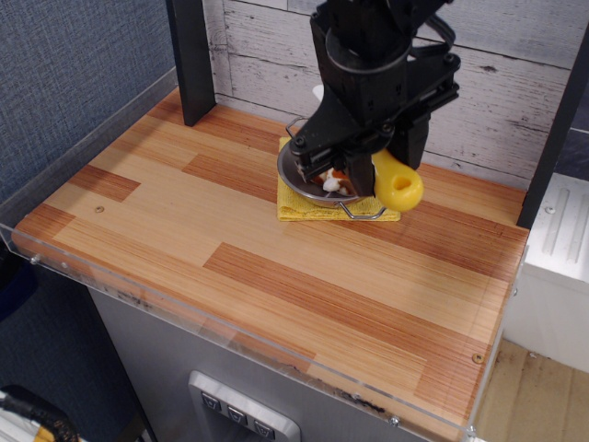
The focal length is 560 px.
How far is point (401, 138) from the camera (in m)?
0.33
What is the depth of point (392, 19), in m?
0.24
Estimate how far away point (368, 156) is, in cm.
30.8
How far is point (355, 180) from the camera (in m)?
0.32
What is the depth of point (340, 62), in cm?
25.5
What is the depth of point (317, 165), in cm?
30.7
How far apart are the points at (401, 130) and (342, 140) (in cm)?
4.5
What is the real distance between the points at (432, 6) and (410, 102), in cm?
7.1
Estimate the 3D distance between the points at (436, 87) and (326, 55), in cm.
7.2
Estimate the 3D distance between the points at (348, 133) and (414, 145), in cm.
5.2
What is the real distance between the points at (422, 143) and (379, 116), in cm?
4.7
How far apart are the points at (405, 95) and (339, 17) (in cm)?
6.1
